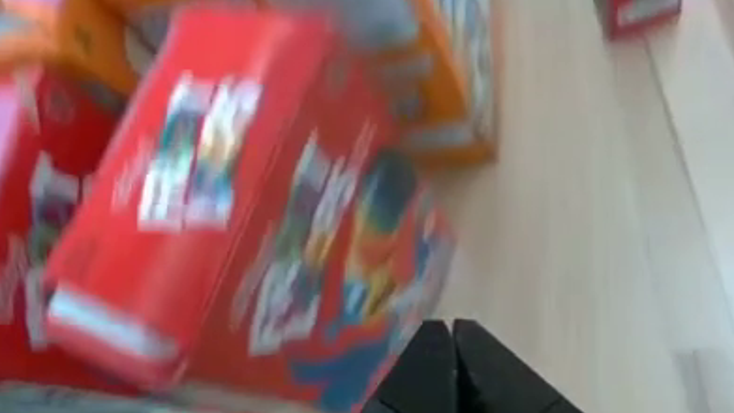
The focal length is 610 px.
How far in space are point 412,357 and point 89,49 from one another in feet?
0.416

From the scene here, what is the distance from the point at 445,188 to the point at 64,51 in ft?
0.435

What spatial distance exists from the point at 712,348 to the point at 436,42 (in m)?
0.237

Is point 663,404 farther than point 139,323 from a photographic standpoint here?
Yes

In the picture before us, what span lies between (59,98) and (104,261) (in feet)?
0.215

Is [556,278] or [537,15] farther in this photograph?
[537,15]

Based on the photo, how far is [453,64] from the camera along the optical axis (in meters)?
0.180

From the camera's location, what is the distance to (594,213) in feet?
0.671

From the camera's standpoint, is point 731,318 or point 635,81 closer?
point 731,318

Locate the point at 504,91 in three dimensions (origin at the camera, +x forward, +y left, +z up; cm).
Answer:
(23.9, -5.4, 4.5)

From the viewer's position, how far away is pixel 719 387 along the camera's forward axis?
0.292 meters

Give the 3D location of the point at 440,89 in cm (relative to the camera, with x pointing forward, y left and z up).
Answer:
(18.6, -2.2, 3.5)

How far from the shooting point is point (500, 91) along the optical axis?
0.240m

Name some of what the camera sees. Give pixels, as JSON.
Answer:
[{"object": "tilted red box", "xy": [246, 243]}]

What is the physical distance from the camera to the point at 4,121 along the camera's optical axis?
145mm

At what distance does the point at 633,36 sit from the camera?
397mm

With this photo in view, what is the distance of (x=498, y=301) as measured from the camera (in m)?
0.202

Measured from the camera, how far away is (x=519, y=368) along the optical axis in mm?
82
